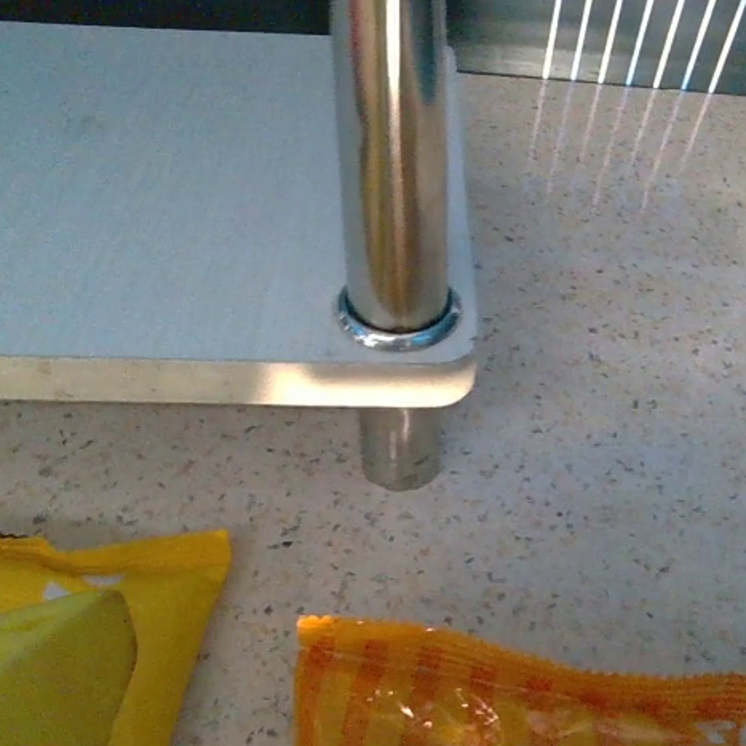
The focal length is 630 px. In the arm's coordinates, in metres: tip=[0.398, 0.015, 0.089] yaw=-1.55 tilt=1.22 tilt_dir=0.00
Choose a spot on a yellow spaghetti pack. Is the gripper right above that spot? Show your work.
Yellow spaghetti pack: at (388, 694)
Where the gripper would land: (424, 724)
Error right in the picture ≈ -0.008 m
Error up in the picture ≈ 0.006 m
Picture right, in the arm's axes = (cos(yaw), sin(yaw)) = (cos(-1.55), sin(-1.55)) = (0.021, -1.000)
Picture up, in the arm's axes = (-sin(yaw), cos(yaw)) = (1.000, 0.021)
Move = error right * picture right + error up * picture up = -0.008 * (0.021, -1.000) + 0.006 * (1.000, 0.021) = (0.006, 0.008) m
New position = tip + move = (0.398, 0.015) + (0.006, 0.008) = (0.404, 0.023) m
Distance to move = sqrt(0.006^2 + 0.008^2) = 0.010 m
Lined up (within 0.02 m)? 0.010 < 0.02, so yes
